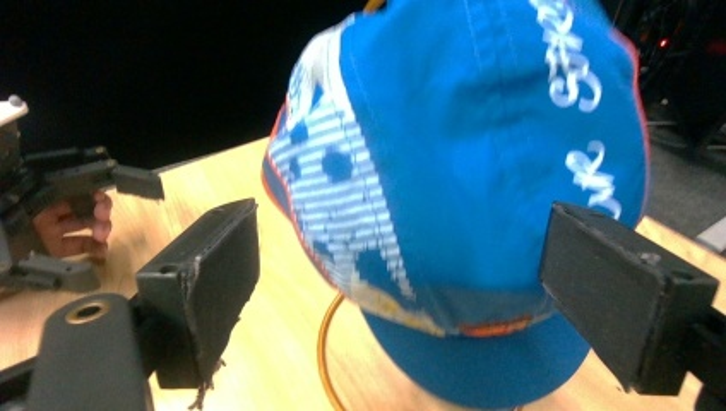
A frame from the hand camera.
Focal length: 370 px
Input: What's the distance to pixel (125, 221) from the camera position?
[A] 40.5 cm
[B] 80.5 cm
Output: A
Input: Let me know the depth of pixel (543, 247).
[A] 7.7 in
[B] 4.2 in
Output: B
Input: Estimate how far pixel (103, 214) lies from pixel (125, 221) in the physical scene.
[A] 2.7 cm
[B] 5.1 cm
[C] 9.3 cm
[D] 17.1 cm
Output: C
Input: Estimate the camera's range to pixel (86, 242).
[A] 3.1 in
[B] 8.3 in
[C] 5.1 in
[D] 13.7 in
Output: D
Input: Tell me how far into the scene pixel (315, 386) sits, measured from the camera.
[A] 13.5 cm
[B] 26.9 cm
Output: B
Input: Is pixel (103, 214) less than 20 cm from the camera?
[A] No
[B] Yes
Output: A
